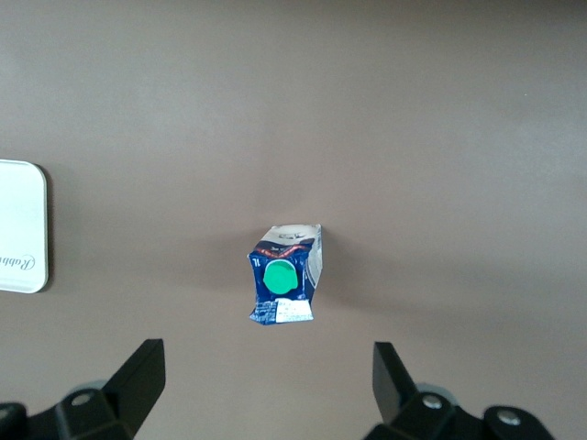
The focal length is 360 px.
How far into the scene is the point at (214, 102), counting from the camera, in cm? 52.9 centimetres
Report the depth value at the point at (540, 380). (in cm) 53.6 centimetres
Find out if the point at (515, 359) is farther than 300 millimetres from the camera Yes
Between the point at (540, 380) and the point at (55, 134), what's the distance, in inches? 33.4 inches
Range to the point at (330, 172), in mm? 526 millimetres
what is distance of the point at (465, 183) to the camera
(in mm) 508 millimetres
